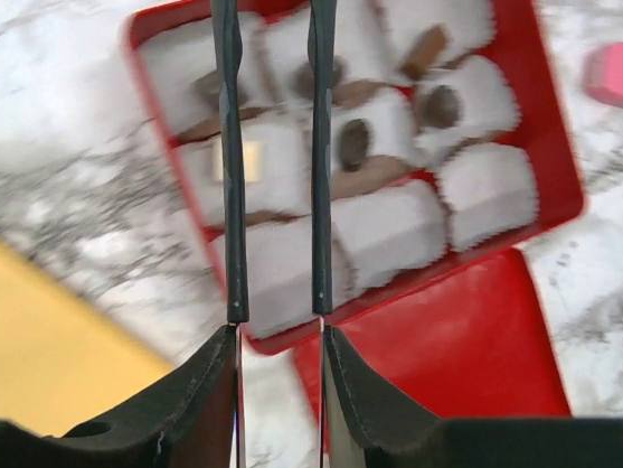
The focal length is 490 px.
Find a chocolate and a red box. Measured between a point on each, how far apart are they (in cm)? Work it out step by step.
Chocolate: pixel (354, 133), depth ≈ 32.9 cm
Red box: pixel (515, 50), depth ≈ 33.3 cm
Offset across the image ≈ 12.7 cm
Depth offset = 33.3 - 32.9 = 0.4 cm
Straight-line distance = √(offset across the image² + depth offset²) = √(12.7² + 0.4²) = 12.7 cm
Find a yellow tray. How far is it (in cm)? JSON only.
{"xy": [18, 357], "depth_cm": 30.1}
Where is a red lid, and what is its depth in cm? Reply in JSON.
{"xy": [452, 340], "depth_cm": 37.8}
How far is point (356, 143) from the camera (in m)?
0.330
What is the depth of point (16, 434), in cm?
3.5
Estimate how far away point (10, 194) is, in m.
0.294
